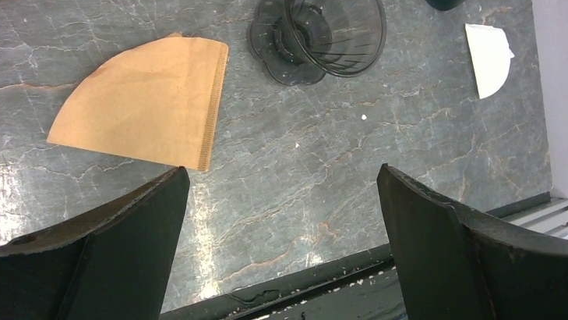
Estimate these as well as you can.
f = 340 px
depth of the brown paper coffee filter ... 26 cm
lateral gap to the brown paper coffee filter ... 11 cm left
